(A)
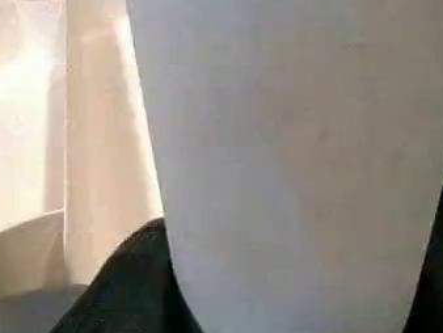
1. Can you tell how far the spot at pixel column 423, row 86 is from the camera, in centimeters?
4.9 cm or so.
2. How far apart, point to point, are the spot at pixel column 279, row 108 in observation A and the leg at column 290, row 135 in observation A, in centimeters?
roughly 0.3 cm
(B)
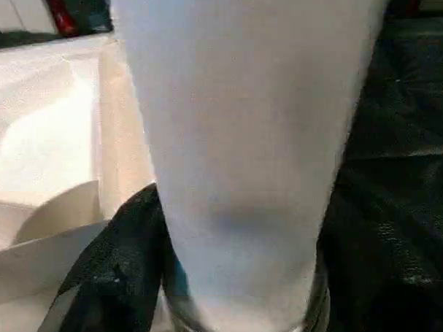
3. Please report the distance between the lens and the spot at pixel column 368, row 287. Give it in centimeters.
Somewhere near 6.4 cm.
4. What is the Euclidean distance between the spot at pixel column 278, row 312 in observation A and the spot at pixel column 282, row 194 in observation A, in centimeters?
About 1.8 cm.
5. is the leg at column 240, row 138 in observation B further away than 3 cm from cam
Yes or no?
Yes
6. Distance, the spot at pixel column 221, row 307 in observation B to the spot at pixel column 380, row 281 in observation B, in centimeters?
My estimate is 4.0 cm.
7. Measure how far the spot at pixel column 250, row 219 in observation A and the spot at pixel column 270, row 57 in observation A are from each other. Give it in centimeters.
It comes to 1.9 cm.
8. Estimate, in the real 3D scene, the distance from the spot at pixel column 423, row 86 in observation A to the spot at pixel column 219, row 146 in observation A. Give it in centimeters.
Straight line: 2.1 cm.
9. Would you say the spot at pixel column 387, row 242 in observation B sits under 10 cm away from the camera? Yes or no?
Yes
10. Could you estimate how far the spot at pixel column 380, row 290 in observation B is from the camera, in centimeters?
Depth: 6.2 cm.
